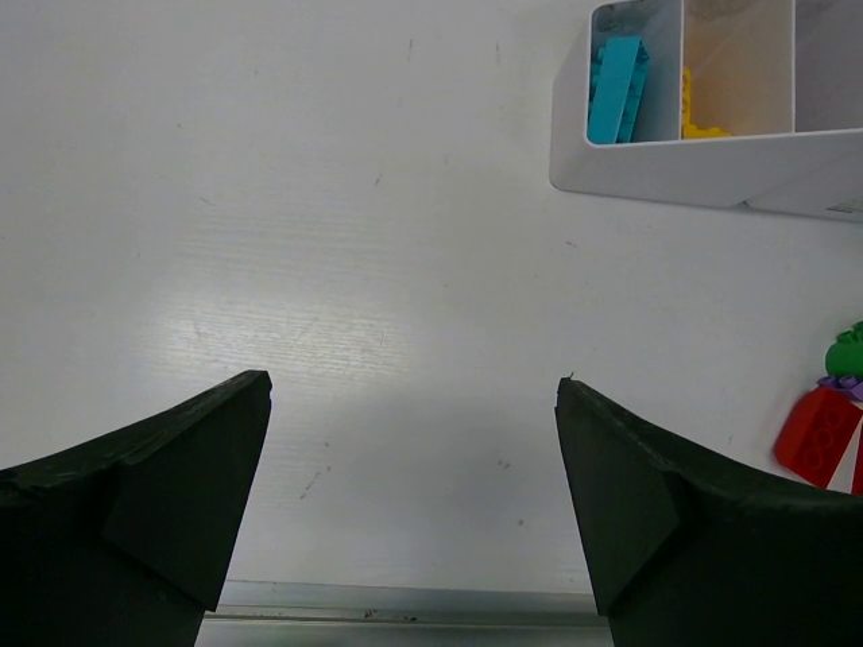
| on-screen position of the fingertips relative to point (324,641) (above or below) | above |
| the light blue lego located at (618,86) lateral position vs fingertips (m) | 0.114 to the right |
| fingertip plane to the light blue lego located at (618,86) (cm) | 22.4 |
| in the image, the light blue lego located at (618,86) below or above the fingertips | above |
